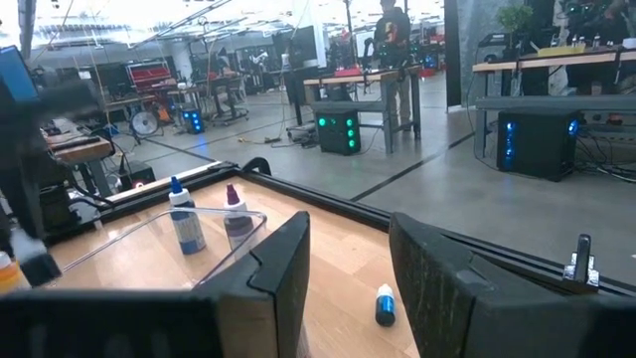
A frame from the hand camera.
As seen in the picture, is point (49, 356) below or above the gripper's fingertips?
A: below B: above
A
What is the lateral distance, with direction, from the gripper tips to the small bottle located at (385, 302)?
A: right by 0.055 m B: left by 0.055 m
A
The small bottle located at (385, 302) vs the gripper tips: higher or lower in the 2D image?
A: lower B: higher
A
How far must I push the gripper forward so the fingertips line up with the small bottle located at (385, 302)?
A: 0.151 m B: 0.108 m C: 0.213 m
A
